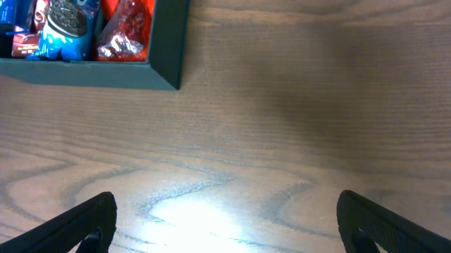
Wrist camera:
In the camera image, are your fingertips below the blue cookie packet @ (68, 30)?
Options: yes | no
yes
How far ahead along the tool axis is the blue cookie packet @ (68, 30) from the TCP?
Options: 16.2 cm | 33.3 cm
16.2 cm
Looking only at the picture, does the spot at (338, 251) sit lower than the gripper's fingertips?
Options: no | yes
yes
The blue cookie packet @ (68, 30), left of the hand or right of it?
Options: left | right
left
